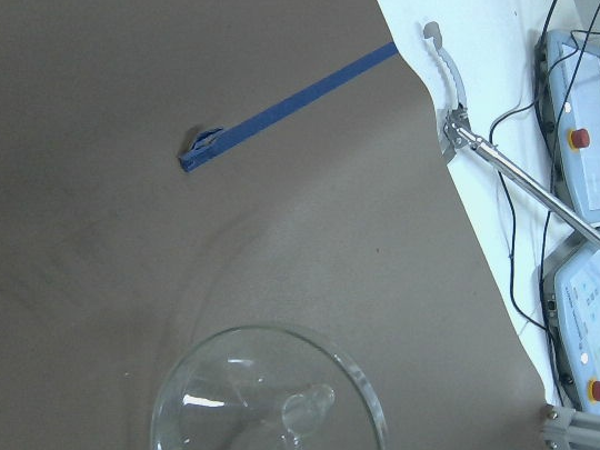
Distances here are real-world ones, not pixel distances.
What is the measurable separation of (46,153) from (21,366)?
96 mm

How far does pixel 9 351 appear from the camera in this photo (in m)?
0.222

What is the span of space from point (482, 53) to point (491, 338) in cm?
41.9

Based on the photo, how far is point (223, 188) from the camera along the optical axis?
299 mm

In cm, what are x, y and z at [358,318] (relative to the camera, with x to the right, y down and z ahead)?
(4.0, 6.4, 35.4)

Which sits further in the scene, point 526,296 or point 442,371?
point 526,296

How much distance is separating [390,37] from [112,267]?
0.925ft

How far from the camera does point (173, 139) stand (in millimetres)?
282

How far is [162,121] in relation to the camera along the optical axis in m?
0.279

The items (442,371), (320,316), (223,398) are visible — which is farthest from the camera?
(442,371)

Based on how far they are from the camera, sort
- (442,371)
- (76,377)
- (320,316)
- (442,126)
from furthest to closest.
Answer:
(442,126) → (442,371) → (320,316) → (76,377)

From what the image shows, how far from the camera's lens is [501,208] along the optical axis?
0.678 m

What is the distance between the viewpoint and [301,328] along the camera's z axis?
31.9 cm

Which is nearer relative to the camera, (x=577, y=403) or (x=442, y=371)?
(x=442, y=371)

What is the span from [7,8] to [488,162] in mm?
576

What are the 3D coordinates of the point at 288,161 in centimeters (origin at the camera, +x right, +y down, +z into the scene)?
(-0.7, -4.1, 33.1)

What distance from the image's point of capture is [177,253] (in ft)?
0.905

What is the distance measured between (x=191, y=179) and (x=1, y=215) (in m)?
0.096

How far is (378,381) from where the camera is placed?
0.358m

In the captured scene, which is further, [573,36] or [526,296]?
[573,36]

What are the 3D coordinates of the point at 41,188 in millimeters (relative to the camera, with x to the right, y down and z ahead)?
(-120, -17, 237)

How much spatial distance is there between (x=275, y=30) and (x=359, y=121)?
88mm

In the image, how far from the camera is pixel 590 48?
0.855 meters
